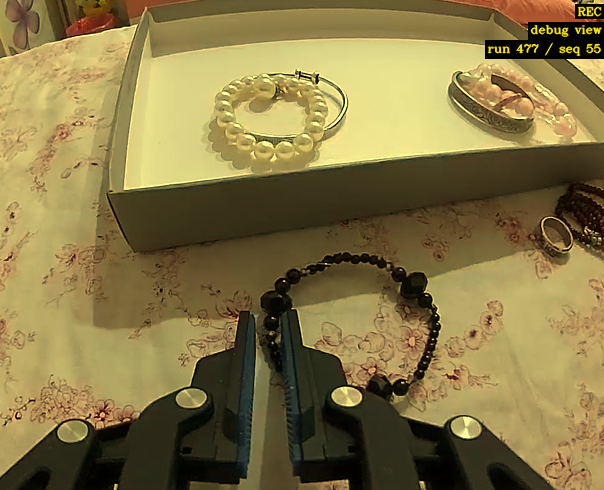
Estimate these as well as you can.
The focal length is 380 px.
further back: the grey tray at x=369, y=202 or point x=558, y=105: point x=558, y=105
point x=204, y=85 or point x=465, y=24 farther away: point x=465, y=24
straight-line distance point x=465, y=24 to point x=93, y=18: 193.0 centimetres
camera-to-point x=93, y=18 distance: 148.7 centimetres
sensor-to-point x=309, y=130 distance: 18.2 centimetres
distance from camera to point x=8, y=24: 99.8 centimetres
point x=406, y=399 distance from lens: 11.8 centimetres
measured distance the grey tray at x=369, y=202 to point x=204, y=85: 13.9 centimetres
